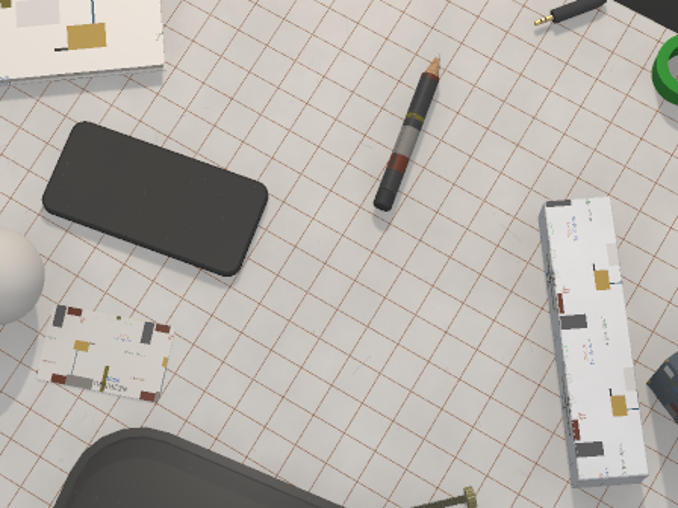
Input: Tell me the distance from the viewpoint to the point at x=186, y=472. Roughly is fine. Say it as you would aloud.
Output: One hundred fourteen centimetres
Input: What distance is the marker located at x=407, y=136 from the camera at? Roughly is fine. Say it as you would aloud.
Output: One hundred twenty centimetres
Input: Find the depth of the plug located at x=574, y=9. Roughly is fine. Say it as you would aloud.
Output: One hundred twenty-three centimetres
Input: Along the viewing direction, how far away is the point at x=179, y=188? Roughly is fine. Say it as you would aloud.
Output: One hundred nineteen centimetres
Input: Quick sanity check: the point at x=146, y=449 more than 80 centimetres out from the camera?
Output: Yes
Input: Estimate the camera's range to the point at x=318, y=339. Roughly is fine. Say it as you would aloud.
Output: One hundred seventeen centimetres
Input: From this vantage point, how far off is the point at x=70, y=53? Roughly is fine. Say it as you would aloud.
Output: One hundred twenty-two centimetres
